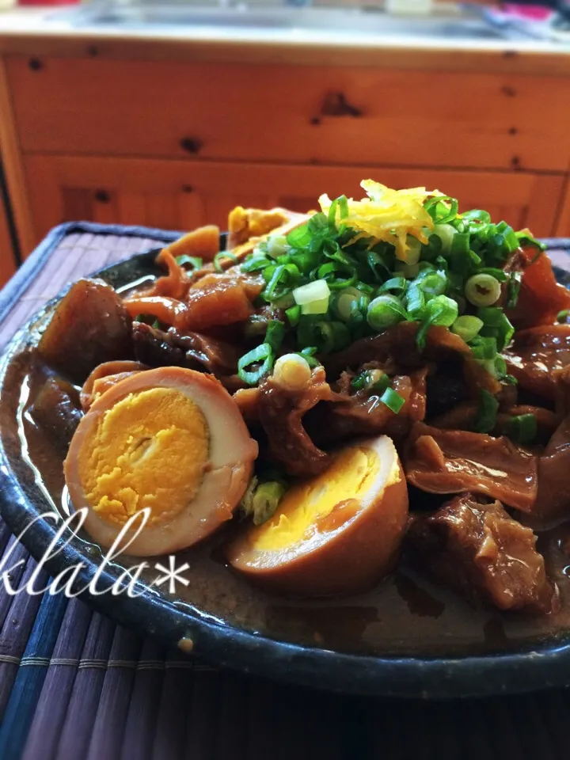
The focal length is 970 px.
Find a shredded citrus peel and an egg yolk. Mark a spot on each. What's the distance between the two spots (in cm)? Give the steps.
Shredded citrus peel: pixel (387, 214), depth ≈ 25.4 cm
Egg yolk: pixel (145, 456), depth ≈ 21.9 cm
Offset in the image plane ≈ 8.4 cm
Depth offset = 25.4 - 21.9 = 3.5 cm
Distance = √(offset in the image plane² + depth offset²) = √(8.4² + 3.5²) = 9.1 cm
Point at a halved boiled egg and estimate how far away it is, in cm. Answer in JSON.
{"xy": [161, 460], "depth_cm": 21.8}
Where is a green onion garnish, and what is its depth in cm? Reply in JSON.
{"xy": [262, 499], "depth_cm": 22.4}
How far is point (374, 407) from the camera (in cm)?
22.5
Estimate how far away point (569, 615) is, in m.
0.21
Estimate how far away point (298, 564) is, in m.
0.20
